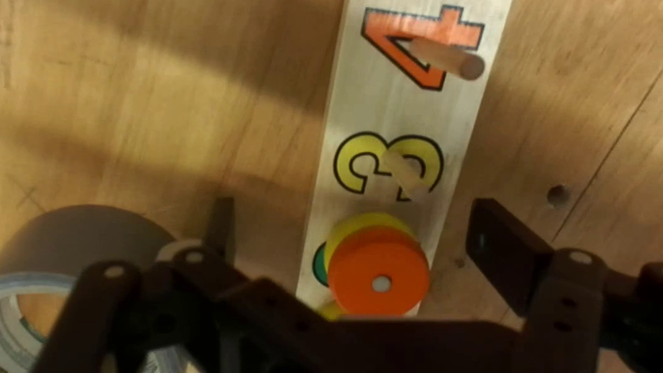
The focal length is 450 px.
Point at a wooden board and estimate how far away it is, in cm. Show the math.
Position in the image: (396, 106)
Endpoints: (327, 109), (467, 146)
Size in pixels = sqrt((467 - 327)**2 + (146 - 109)**2) = 145 px
Actual size ~ 5.5 cm
Distance = focal length * actual size / size in pixels = 450 * 5.5 / 145 = 17.1 cm
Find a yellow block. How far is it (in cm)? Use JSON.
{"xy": [366, 221], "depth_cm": 17.3}
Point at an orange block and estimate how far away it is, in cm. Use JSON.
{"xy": [378, 271], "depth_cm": 16.4}
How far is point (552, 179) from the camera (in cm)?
18.6
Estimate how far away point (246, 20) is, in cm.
16.4
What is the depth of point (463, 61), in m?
0.117
